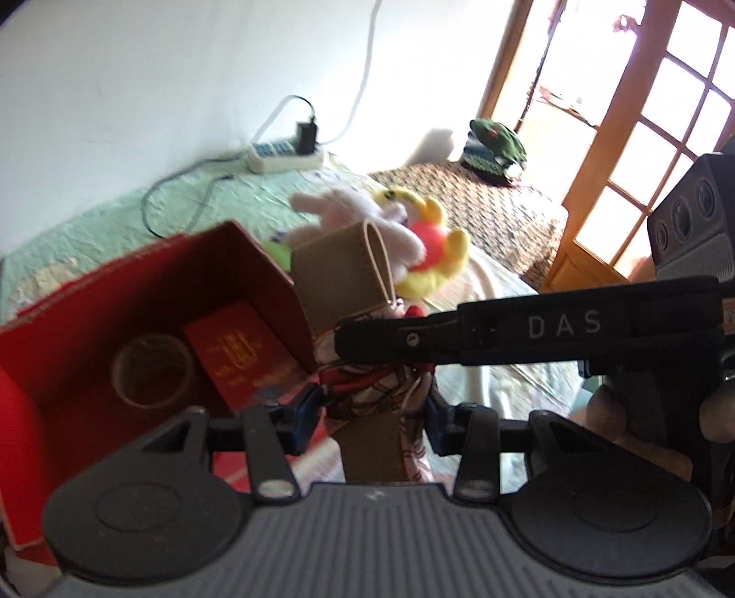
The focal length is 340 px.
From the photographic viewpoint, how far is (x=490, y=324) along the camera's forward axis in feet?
0.313

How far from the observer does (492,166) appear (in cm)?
117.2

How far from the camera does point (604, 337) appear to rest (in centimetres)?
7.6

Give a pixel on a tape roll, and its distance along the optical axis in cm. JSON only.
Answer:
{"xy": [152, 373], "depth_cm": 30.2}

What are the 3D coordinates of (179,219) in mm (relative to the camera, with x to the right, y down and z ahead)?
(-337, -148, 495)

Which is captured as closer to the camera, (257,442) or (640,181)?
(257,442)

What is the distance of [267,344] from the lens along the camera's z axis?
321 millimetres

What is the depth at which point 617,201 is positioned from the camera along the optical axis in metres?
1.252

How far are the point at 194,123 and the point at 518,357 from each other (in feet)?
2.385

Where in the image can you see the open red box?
(69, 331)

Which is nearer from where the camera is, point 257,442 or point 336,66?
point 257,442

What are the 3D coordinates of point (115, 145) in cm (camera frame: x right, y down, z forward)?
(-48.7, -29.8, 43.7)

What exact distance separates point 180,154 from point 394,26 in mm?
667

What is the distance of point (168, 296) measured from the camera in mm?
301

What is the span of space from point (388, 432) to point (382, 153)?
1.101 meters

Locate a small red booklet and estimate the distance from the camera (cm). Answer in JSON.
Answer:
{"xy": [239, 354], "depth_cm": 30.6}

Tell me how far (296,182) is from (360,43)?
0.451m

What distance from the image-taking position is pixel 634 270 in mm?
1340

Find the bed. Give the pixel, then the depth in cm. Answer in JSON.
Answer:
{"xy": [505, 382], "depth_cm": 40.9}

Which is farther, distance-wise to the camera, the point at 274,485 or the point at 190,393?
the point at 190,393

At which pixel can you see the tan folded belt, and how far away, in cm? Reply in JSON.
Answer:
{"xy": [342, 269], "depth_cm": 14.4}

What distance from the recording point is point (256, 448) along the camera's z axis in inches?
2.95
